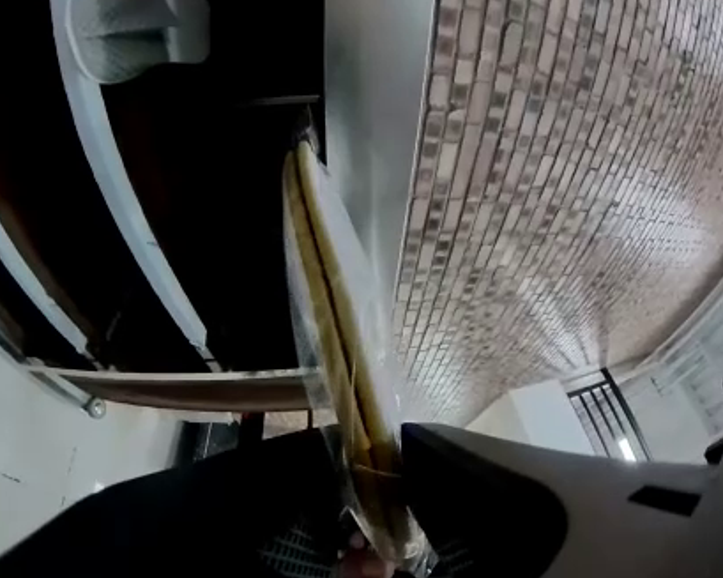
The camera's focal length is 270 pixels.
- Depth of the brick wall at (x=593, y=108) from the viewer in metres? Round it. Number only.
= 0.58
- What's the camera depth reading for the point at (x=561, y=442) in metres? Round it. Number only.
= 1.78
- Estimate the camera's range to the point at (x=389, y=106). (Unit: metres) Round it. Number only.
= 0.18
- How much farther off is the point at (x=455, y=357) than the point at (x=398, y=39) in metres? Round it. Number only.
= 1.40
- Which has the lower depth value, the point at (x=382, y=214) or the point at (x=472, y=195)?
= point at (x=382, y=214)
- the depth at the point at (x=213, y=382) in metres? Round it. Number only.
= 0.46
